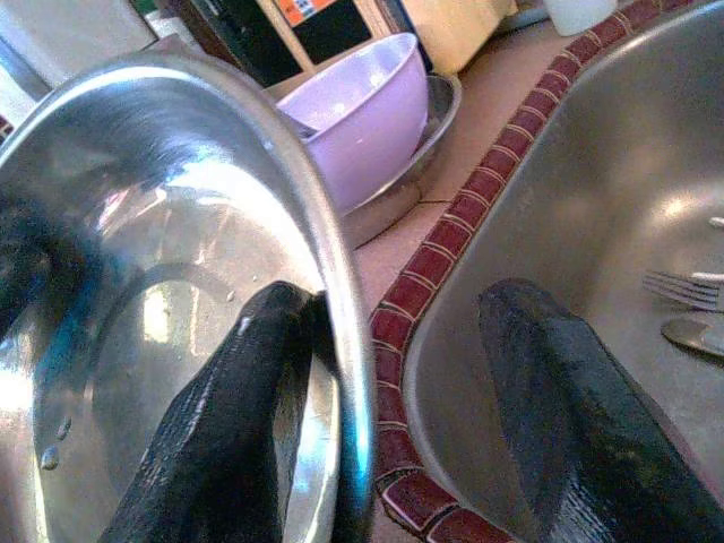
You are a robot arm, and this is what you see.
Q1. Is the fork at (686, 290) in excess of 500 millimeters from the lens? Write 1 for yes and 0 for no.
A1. 0

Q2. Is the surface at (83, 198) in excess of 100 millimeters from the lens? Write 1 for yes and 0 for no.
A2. 1

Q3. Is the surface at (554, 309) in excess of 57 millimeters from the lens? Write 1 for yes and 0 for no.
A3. 1

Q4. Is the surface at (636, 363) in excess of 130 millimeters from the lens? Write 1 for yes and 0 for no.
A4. 1

